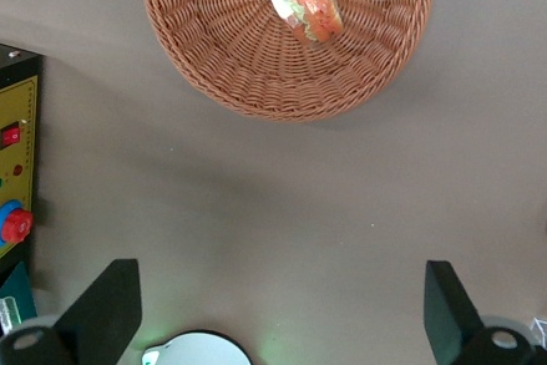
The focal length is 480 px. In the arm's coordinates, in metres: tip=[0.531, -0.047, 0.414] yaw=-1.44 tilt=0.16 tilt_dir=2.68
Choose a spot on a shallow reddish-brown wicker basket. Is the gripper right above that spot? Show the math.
Shallow reddish-brown wicker basket: at (219, 13)
Where the gripper would land: (340, 55)
Offset right in the picture ≈ -0.133 m
Offset up in the picture ≈ 0.048 m
Picture right, in the arm's axes = (cos(yaw), sin(yaw)) = (cos(-1.44), sin(-1.44)) = (0.130, -0.991)
Picture up, in the arm's axes = (-sin(yaw), cos(yaw)) = (0.991, 0.130)
Move = offset right × picture right + offset up × picture up = -0.133 × (0.130, -0.991) + 0.048 × (0.991, 0.130) = (0.030, 0.138) m
New position = tip + move = (0.531, -0.047) + (0.030, 0.138) = (0.561, 0.091) m
Distance to move = √(0.030² + 0.138²) = 0.141 m
Lined up (within 0.02 m)? 0.141 ≥ 0.02, so no
